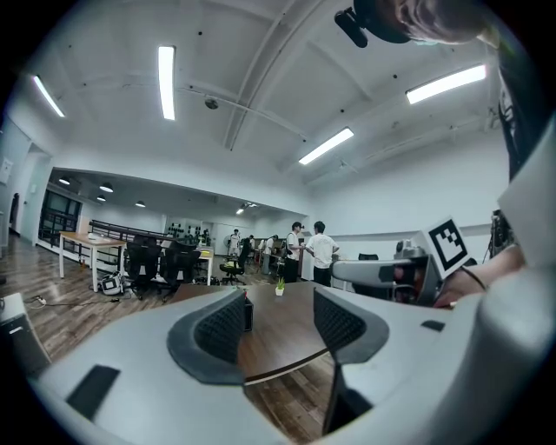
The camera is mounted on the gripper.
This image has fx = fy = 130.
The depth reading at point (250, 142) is 2.90 m.
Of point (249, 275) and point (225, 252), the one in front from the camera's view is point (249, 275).
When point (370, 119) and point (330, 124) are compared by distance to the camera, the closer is point (370, 119).
